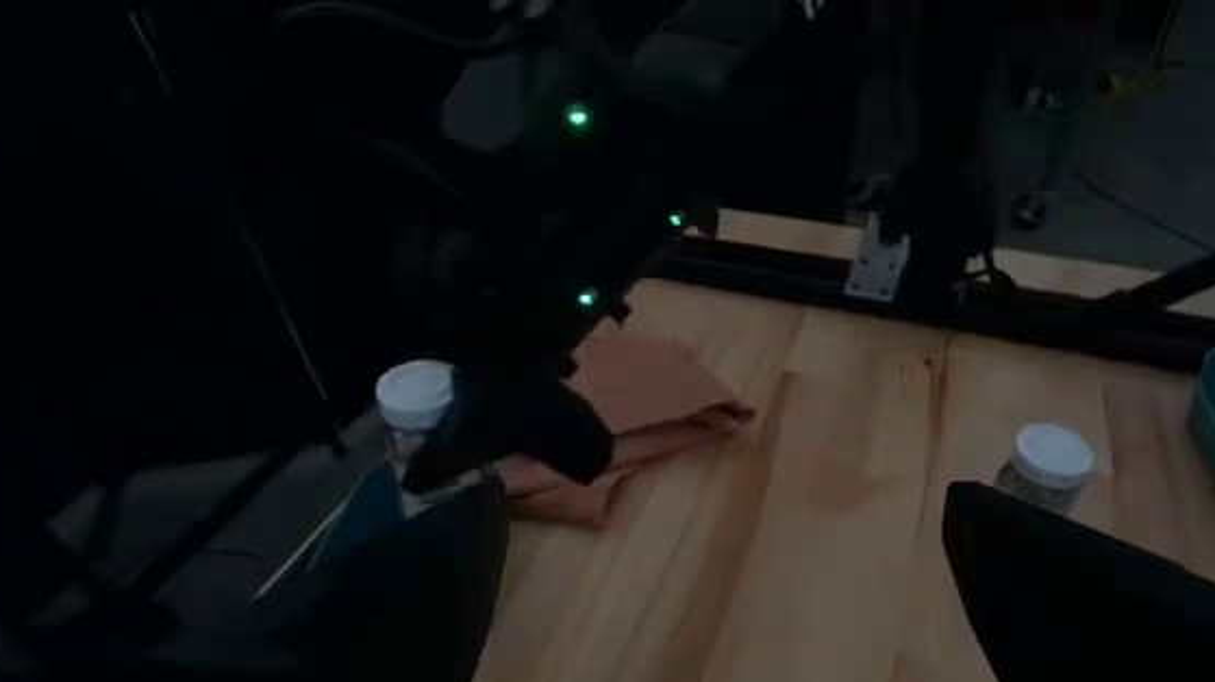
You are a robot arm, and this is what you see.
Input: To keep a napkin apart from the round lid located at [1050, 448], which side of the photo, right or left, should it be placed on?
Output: Left
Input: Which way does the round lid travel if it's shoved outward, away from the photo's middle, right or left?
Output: Right
